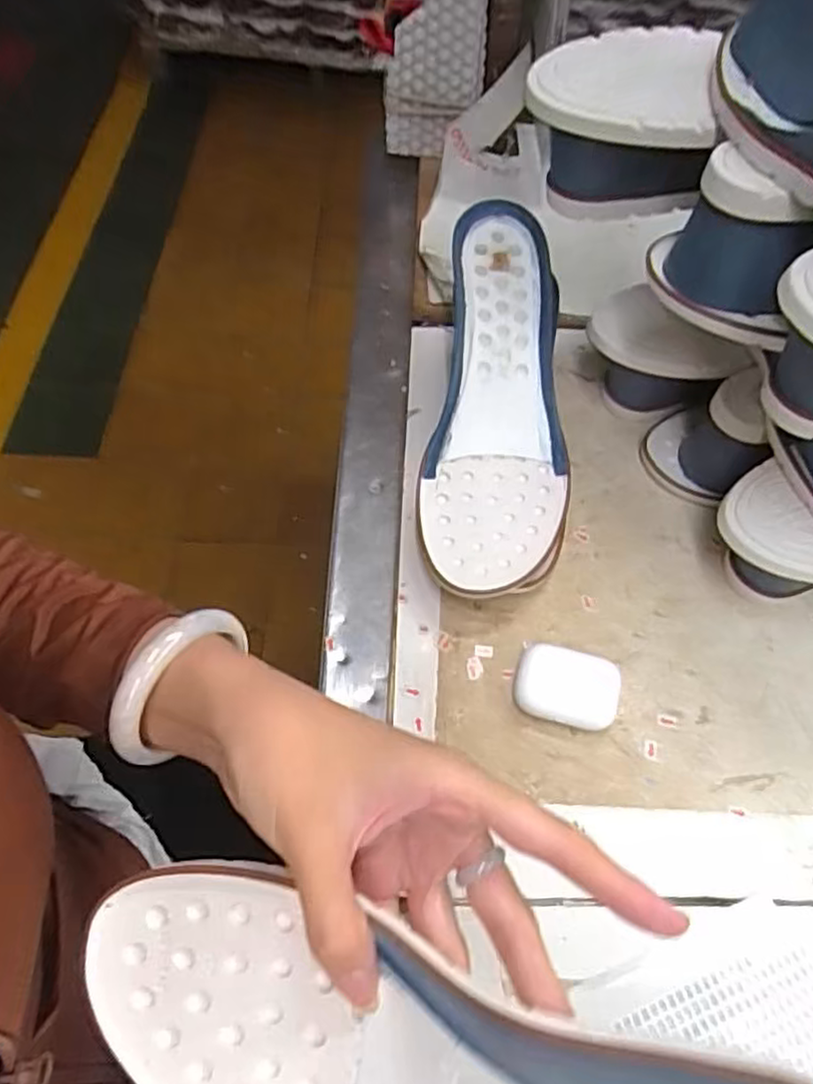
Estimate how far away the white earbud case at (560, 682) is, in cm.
40.5
